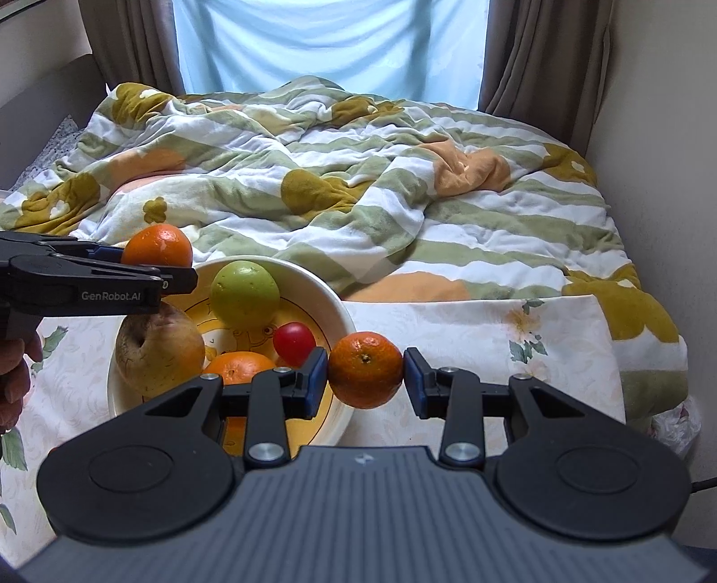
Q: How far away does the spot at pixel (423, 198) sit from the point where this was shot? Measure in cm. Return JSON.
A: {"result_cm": 63.9}
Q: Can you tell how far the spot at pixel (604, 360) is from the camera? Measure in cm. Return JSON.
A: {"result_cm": 22.5}
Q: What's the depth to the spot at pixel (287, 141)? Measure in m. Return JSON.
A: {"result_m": 0.830}
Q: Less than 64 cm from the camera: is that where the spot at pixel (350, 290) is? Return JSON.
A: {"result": true}
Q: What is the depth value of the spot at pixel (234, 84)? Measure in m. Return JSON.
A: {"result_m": 1.227}
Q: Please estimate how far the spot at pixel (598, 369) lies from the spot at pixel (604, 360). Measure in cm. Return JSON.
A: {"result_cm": 1.1}
